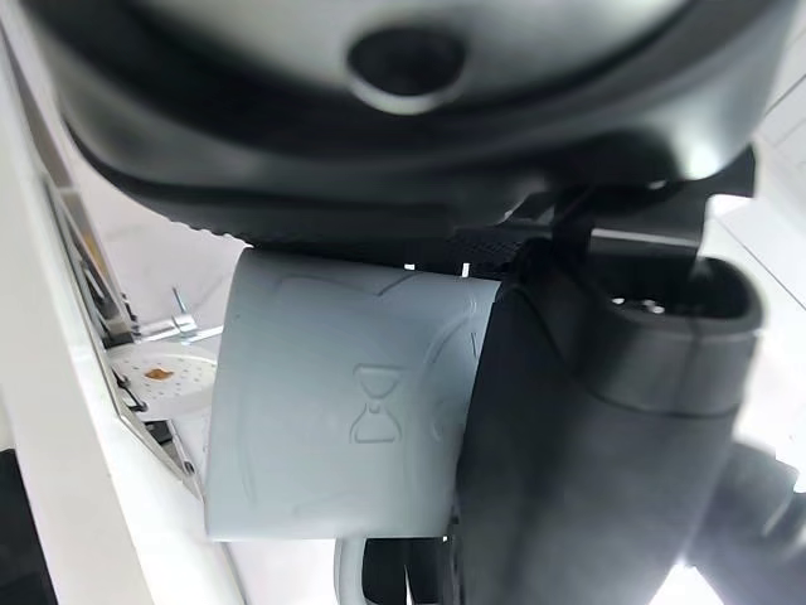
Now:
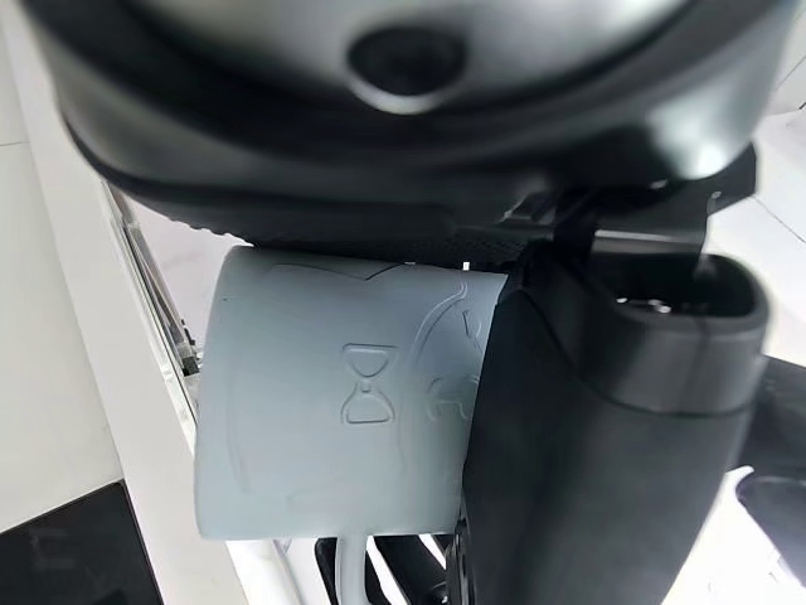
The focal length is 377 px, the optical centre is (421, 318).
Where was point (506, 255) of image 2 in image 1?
on the gripper
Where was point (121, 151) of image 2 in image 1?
on the gripper
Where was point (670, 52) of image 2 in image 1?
on the gripper
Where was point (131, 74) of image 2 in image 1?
on the gripper
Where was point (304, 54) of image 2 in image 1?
on the gripper
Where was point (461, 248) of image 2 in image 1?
on the gripper
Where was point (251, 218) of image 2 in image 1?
on the gripper
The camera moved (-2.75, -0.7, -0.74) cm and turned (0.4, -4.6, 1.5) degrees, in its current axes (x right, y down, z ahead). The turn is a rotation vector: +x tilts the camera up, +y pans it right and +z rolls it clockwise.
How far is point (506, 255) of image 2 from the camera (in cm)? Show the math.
In image 1: it moves with the camera, so can't triangulate
Depth by eye ~ 8.2 cm
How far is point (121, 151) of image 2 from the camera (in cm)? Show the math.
In image 1: it moves with the camera, so can't triangulate
Depth by eye ~ 5.2 cm
